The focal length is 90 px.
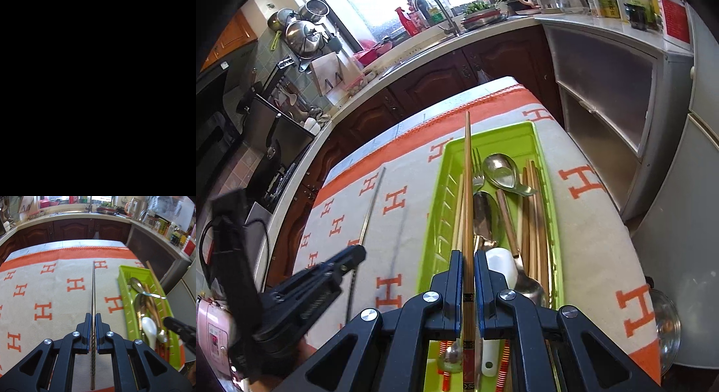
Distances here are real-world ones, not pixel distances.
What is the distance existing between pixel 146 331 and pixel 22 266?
0.449 meters

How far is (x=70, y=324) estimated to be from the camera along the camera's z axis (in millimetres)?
179

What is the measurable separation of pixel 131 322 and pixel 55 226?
2.845ft

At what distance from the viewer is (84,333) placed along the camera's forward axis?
8.5 cm

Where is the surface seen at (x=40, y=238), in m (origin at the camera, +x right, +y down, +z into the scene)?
(-0.516, -0.502, 0.607)

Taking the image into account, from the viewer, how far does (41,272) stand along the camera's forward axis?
250 mm

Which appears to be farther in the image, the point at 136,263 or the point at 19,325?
the point at 136,263

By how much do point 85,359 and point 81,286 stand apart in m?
0.177

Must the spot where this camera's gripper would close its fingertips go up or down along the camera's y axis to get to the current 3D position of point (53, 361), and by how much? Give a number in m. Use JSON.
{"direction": "down", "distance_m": 0.030}

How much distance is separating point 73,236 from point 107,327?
87.2 centimetres

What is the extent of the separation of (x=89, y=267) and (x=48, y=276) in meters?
0.132

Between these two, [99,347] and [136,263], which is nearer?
[99,347]

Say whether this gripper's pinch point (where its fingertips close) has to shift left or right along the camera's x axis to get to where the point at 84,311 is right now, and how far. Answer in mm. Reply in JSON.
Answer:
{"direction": "left", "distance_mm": 22}

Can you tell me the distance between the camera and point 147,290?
0.255 metres

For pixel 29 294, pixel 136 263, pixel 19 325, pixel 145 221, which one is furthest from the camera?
pixel 145 221

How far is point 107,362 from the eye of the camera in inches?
5.66

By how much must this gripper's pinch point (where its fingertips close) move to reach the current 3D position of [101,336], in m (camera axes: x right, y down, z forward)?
(0.010, 0.009, -0.053)

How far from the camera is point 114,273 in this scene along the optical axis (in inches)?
11.36

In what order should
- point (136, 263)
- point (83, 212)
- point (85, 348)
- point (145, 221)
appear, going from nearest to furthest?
point (85, 348), point (136, 263), point (145, 221), point (83, 212)

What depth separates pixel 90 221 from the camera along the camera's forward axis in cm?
63.2

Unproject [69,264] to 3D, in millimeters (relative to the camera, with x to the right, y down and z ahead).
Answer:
(-94, -96, 285)

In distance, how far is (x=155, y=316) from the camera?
205 mm

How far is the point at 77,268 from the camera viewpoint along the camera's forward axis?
11.02 inches

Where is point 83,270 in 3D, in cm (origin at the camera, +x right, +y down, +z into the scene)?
(-4.6, -7.5, 27.8)

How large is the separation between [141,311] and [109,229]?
860 millimetres

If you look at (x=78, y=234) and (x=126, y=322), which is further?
(x=78, y=234)

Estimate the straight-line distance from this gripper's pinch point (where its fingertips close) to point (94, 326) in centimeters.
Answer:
1.8
